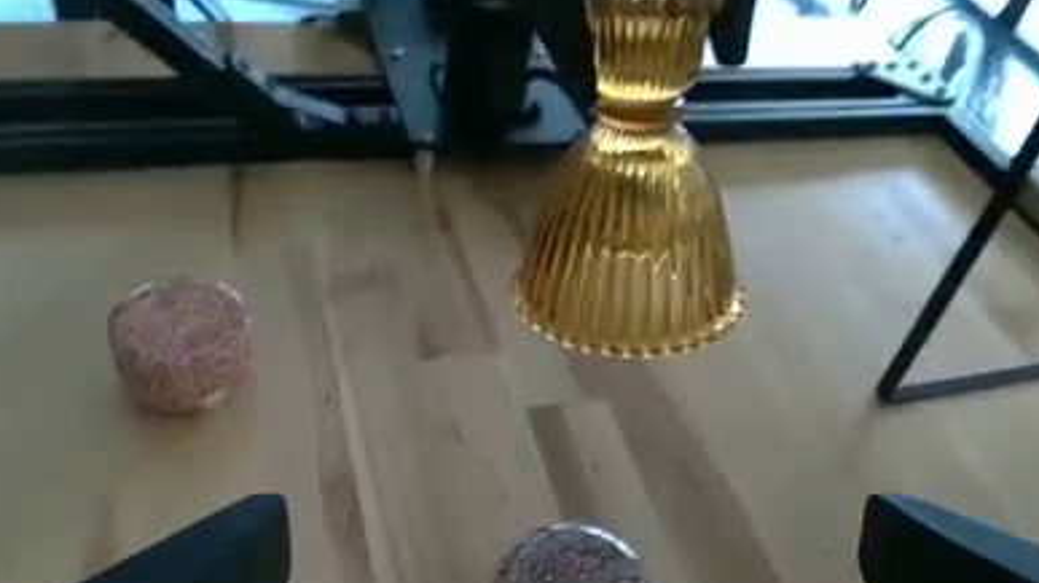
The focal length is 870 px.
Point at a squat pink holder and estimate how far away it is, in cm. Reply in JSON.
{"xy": [181, 347], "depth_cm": 38.4}
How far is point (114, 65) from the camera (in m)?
0.584
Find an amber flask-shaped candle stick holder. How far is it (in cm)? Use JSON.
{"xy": [629, 162], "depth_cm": 23.4}
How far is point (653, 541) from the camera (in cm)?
39.3
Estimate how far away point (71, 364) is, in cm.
41.9
